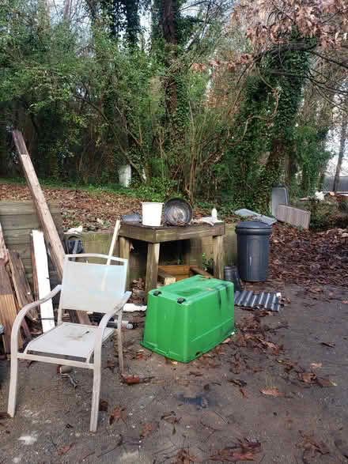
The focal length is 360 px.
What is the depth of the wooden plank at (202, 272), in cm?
558.4
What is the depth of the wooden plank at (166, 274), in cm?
520.7
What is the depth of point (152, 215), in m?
4.707
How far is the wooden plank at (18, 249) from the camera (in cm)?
457.4
